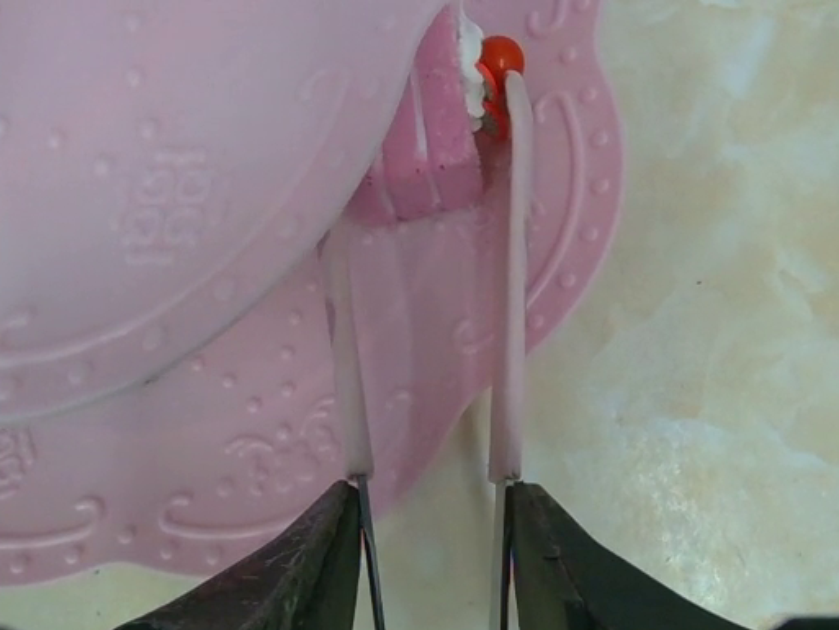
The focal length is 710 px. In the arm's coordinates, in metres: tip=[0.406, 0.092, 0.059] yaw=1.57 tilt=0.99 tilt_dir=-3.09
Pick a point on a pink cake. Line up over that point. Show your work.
Pink cake: at (422, 180)
Going straight down, the gripper lands at: (454, 493)
Gap right in the image ≈ -0.006 m
Gap up in the image ≈ 0.075 m
Image right, in the arm's axes = (cos(yaw), sin(yaw)) = (cos(1.57), sin(1.57)) = (0.001, 1.000)
Image up, in the arm's axes = (-sin(yaw), cos(yaw)) = (-1.000, 0.001)
Move = gap right × image right + gap up × image up = -0.006 × (0.001, 1.000) + 0.075 × (-1.000, 0.001) = (-0.075, -0.006) m
Goal = tip + move = (0.406, 0.092) + (-0.075, -0.006) = (0.331, 0.086) m
Distance to move = √((-0.075)² + (-0.006)²) = 0.075 m
Already lined up (within 0.02 m)? 0.075 ≥ 0.02, so no
